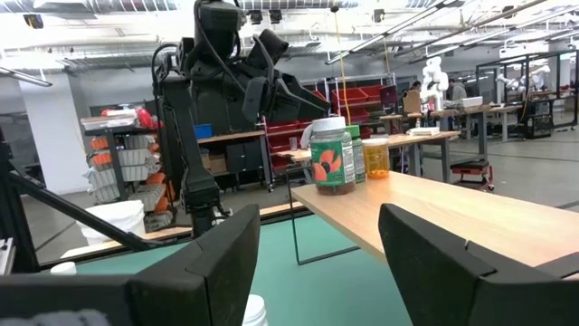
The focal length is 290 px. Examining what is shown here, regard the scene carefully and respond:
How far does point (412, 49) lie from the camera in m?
5.148

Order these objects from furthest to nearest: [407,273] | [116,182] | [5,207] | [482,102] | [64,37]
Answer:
1. [64,37]
2. [482,102]
3. [116,182]
4. [5,207]
5. [407,273]

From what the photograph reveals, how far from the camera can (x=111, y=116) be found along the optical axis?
2.409 meters

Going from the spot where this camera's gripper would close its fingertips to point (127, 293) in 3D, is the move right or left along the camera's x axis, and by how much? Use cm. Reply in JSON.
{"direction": "left", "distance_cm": 3.0}

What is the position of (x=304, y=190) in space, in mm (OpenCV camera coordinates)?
(23, 44, 494)

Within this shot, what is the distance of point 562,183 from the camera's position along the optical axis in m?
3.163

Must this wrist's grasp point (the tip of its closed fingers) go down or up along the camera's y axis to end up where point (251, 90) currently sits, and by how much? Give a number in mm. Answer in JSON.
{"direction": "up", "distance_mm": 111}

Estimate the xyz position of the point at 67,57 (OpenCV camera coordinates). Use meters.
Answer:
(-3.477, -1.662, 4.496)

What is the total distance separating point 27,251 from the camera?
59.4 cm

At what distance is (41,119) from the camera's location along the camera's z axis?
15.789ft

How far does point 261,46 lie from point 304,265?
0.378 meters

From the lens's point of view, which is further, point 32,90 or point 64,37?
point 32,90

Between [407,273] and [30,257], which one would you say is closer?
[407,273]

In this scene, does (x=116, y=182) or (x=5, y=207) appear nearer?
(x=5, y=207)

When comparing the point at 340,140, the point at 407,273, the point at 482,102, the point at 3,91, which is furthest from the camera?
the point at 3,91

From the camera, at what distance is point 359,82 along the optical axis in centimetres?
521.1

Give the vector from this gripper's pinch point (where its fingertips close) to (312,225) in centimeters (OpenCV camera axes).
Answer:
(4.2, 13.0, 60.7)

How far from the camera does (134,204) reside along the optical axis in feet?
7.498

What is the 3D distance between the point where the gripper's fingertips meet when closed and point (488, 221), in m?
0.250

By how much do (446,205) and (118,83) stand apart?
229.52 inches

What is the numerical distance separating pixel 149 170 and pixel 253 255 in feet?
9.421

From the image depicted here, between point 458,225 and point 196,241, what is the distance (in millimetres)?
283

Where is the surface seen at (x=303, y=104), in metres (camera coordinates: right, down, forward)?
(0.017, -0.081, 0.398)

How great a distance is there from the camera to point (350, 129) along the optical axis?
0.486m

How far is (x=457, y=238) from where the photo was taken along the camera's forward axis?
75 mm

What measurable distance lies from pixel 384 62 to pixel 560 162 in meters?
2.953

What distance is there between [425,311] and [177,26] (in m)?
4.821
